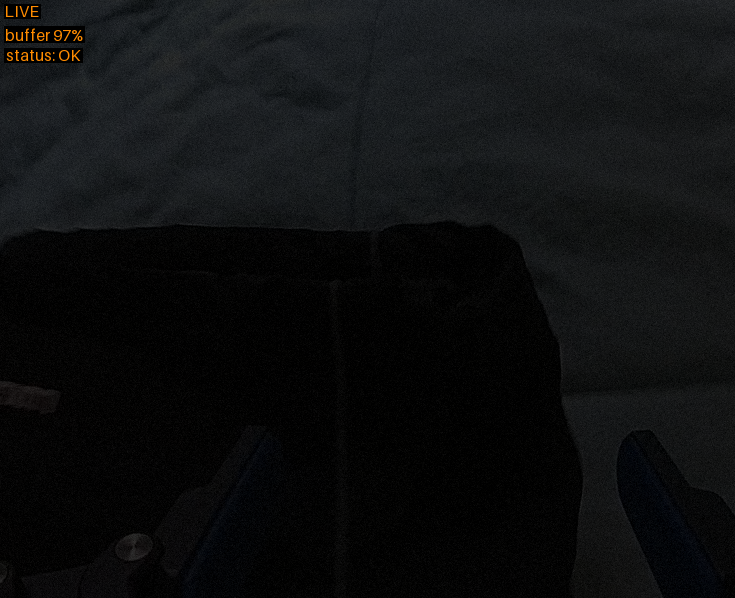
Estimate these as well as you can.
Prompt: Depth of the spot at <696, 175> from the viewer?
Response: 21.0 cm

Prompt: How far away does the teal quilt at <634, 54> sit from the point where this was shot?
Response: 24.0 cm

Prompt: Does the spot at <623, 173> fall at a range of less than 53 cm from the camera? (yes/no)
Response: yes

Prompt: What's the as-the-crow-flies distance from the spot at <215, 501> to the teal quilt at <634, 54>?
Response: 27.4 cm

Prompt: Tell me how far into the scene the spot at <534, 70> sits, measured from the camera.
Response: 25.7 cm

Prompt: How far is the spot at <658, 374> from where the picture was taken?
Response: 19.1 cm

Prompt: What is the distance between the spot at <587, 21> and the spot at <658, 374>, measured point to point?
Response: 19.4 cm

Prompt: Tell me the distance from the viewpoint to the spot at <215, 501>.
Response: 8.7 cm

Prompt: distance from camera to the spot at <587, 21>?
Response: 25.6 cm

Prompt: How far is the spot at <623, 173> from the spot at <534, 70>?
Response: 7.6 cm

